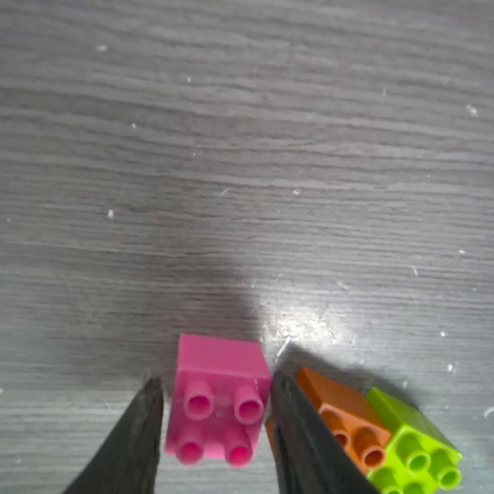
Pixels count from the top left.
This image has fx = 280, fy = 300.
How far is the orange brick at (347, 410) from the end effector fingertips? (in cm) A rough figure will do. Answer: 5 cm
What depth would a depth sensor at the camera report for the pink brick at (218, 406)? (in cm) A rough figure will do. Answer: 9 cm
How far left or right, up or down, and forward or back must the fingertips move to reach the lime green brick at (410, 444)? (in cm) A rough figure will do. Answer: 7 cm to the right; 2 cm down; 1 cm back
